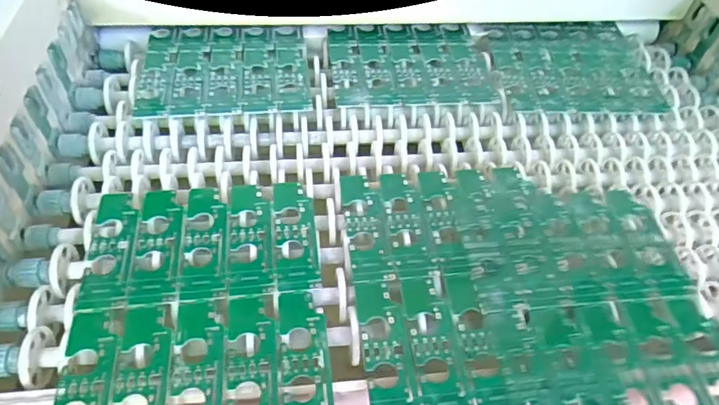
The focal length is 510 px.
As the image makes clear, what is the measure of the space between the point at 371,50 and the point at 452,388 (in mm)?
383

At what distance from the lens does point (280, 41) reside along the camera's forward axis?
1.886 ft

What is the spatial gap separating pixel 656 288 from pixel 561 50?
324mm

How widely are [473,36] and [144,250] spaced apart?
17.41 inches

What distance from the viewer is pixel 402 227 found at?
0.41 metres

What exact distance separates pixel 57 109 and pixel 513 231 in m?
0.43

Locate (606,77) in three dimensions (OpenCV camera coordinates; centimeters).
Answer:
(27.4, -13.8, 56.6)

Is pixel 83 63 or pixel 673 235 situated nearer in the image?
pixel 673 235

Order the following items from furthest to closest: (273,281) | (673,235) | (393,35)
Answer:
(393,35), (673,235), (273,281)

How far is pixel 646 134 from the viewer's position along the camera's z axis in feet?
1.75

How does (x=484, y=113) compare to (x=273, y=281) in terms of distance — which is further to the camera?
(x=484, y=113)

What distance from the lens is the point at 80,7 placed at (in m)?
0.54

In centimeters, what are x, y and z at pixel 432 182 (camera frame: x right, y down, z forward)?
(6.4, -1.7, 44.4)

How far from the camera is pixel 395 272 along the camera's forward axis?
1.253ft

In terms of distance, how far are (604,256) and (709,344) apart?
90mm

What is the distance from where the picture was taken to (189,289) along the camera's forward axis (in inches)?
14.36

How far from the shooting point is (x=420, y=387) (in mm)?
329

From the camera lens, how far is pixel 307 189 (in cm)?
43.8

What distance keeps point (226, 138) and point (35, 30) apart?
18.8cm

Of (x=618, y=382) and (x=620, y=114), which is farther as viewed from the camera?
(x=620, y=114)

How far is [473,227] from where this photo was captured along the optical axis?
1.354 ft

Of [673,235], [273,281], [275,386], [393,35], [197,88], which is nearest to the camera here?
[275,386]

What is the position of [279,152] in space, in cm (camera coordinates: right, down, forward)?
(-7.5, -4.8, 48.2)
